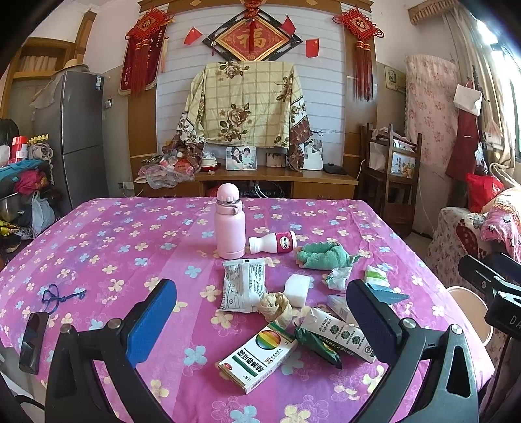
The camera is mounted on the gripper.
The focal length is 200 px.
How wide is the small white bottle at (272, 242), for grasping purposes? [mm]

About 47 mm

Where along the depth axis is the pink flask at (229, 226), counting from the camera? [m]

About 0.413 m

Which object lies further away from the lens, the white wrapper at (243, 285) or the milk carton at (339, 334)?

The white wrapper

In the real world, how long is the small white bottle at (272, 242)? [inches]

About 4.4 in

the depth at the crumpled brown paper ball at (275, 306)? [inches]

About 10.9 in

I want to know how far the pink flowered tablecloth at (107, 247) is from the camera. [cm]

About 45.7 cm

